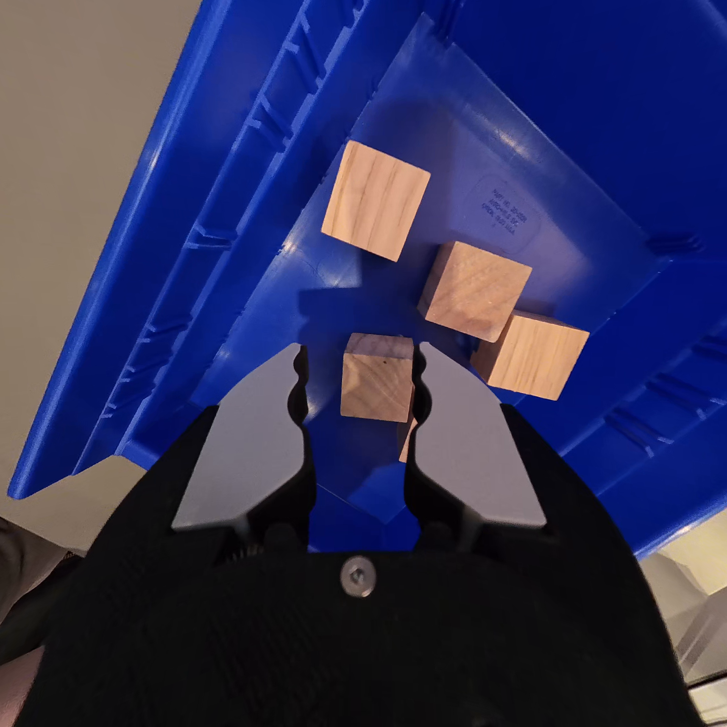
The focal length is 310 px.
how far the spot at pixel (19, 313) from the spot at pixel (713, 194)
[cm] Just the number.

39.0

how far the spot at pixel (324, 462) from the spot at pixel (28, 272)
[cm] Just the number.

23.5

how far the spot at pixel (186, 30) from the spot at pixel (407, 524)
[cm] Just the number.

32.1

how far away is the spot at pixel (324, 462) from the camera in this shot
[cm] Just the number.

23.4

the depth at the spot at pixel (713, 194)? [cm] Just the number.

12.4

